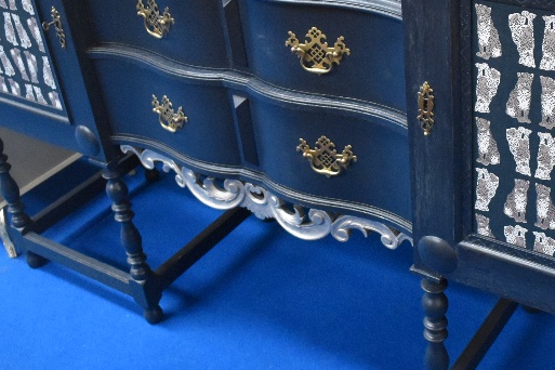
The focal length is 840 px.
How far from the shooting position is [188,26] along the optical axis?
163cm

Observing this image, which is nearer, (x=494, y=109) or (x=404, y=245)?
(x=494, y=109)

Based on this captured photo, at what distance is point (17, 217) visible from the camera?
2.47 metres

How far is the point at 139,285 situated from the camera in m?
2.20

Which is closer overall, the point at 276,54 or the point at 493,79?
the point at 493,79

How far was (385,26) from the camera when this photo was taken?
53.6 inches

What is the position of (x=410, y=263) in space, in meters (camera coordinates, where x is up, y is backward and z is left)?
(-0.22, -2.30, -0.37)

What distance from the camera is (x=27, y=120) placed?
2113 mm

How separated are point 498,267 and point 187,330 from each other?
103 centimetres

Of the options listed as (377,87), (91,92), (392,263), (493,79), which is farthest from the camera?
(392,263)

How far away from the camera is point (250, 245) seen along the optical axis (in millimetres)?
2470

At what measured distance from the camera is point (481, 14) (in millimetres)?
1170

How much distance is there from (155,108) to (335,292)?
0.74 metres

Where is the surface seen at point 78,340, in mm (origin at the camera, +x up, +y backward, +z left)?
(-402, -2244, 512)

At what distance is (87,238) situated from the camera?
261 centimetres

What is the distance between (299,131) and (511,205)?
0.45 m

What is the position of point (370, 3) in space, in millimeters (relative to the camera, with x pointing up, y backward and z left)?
(295, -1345, -151)

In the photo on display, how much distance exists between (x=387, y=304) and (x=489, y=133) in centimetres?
98

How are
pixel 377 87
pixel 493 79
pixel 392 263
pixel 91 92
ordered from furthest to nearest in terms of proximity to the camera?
pixel 392 263, pixel 91 92, pixel 377 87, pixel 493 79

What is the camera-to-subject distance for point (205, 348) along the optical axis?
7.01 feet

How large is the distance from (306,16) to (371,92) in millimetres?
173

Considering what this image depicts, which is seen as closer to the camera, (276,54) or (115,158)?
(276,54)

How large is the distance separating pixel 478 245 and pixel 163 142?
31.1 inches
